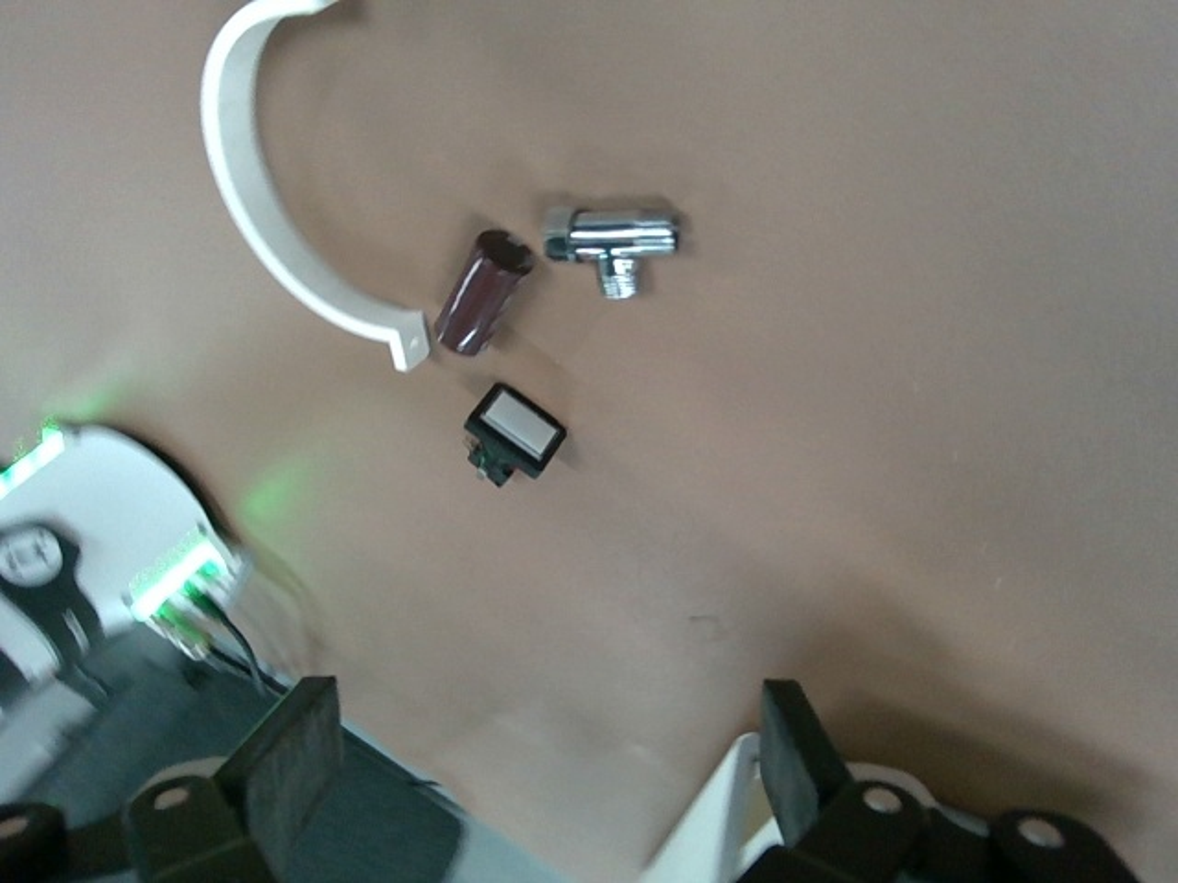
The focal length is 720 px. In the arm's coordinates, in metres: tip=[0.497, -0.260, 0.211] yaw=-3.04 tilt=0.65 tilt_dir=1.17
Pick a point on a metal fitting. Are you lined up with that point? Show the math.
Metal fitting: pixel (612, 240)
Where the gripper would land if it went straight down: (733, 310)
Offset right in the image ≈ -0.053 m
Offset up in the image ≈ 0.035 m
Image right, in the arm's axes = (cos(yaw), sin(yaw)) = (cos(-3.04), sin(-3.04)) = (-0.995, -0.101)
Image up, in the arm's axes = (-sin(yaw), cos(yaw)) = (0.101, -0.995)
Move = offset right * image right + offset up * image up = -0.053 * (-0.995, -0.101) + 0.035 * (0.101, -0.995) = (0.056, -0.029) m
Target = tip + move = (0.497, -0.260) + (0.056, -0.029) = (0.553, -0.289) m
Distance to move = sqrt(0.056^2 + (-0.029)^2) = 0.063 m
Lined up (within 0.02 m)? 0.063 >= 0.02, so no
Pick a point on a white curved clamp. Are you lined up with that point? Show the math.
White curved clamp: pixel (234, 56)
Where the gripper would land if it went straight down: (733, 310)
Offset right in the image ≈ -0.234 m
Offset up in the image ≈ 0.099 m
Image right, in the arm's axes = (cos(yaw), sin(yaw)) = (cos(-3.04), sin(-3.04)) = (-0.995, -0.101)
Image up, in the arm's axes = (-sin(yaw), cos(yaw)) = (0.101, -0.995)
Move = offset right * image right + offset up * image up = -0.234 * (-0.995, -0.101) + 0.099 * (0.101, -0.995) = (0.243, -0.075) m
Target = tip + move = (0.497, -0.260) + (0.243, -0.075) = (0.740, -0.335) m
Distance to move = sqrt(0.243^2 + (-0.075)^2) = 0.254 m
Lined up (within 0.02 m)? 0.254 >= 0.02, so no
